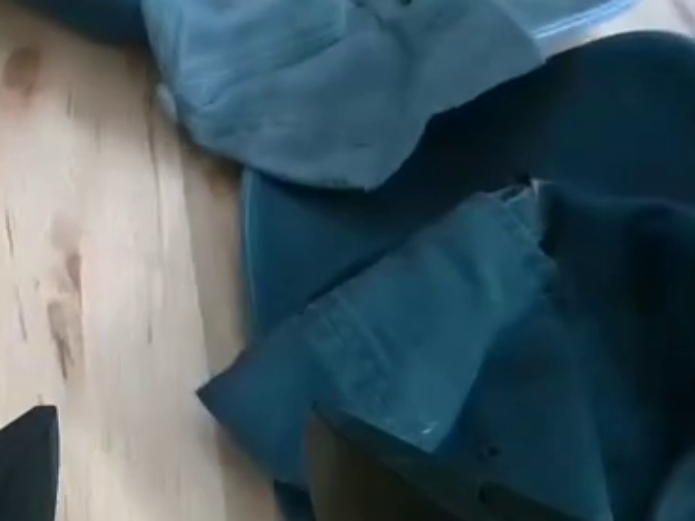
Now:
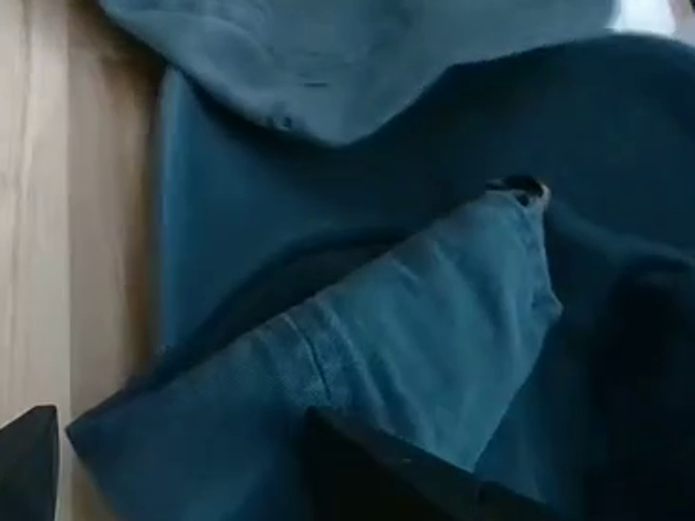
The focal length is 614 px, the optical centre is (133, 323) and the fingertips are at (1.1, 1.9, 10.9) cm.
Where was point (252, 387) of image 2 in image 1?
[293, 353]
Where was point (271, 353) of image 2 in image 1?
[301, 330]
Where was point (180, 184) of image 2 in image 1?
[262, 241]
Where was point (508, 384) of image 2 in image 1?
[486, 326]
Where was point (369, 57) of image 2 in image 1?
[395, 117]
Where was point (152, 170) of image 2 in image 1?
[242, 236]
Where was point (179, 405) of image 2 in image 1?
[252, 373]
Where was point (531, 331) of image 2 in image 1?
[522, 283]
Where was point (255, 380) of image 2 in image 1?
[294, 348]
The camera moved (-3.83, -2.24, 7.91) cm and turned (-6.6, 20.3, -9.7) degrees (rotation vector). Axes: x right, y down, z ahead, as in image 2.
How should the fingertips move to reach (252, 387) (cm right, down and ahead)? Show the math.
Match in image 1: (293, 353)
Lens distortion: small
Without the rotation = (293, 353) rotated by (6.6, -20.3, 9.7) degrees = (71, 290)
Shift in x = 71 - 252 = -181 px
Pixels from centre = 71 - 133 = -62 px
Depth = (focal length * move right - pixels from centre * move ahead) / shift = (614 * (-3.83) - (-62) * 7.91) / (-181) = (-2351.62 - (-490.42)) / (-181) = -1861.2 / (-181) = 10.3 cm
Right of the camera = (x - centre x) * depth / focal length = (252 - 133) * 10.3 / 614 = 2.0 cm
Down from the camera = (y - centre y) * depth / focal length = (387 - 323) * 10.3 / 614 = 1.1 cm
From the fingertips = (right, down, depth) - fingertips = (2.0, 1.1, 10.3) - (1.1, 1.9, 10.9) = (0.9, -0.8, -0.6) cm
Would closing now pinch that exact spot? yes
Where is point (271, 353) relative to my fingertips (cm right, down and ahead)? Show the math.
Match in image 1: (301, 330)
Lens distortion: small
Without the rotation = (301, 330) rotated by (6.6, -20.3, 9.7) degrees = (83, 269)
Shift in x = 83 - 271 = -188 px
Pixels from centre = 83 - 133 = -50 px
Depth = (focal length * move right - pixels from centre * move ahead) / shift = (614 * (-3.83) - (-50) * 7.91) / (-188) = (-2351.62 - (-395.5)) / (-188) = -1956.12 / (-188) = 10.4 cm
Right of the camera = (x - centre x) * depth / focal length = (271 - 133) * 10.4 / 614 = 2.3 cm
Down from the camera = (y - centre y) * depth / focal length = (353 - 323) * 10.4 / 614 = 0.5 cm
From the fingertips = (right, down, depth) - fingertips = (2.3, 0.5, 10.4) - (1.1, 1.9, 10.9) = (1.2, -1.4, -0.5) cm
Would closing now pinch that exact spot? maybe
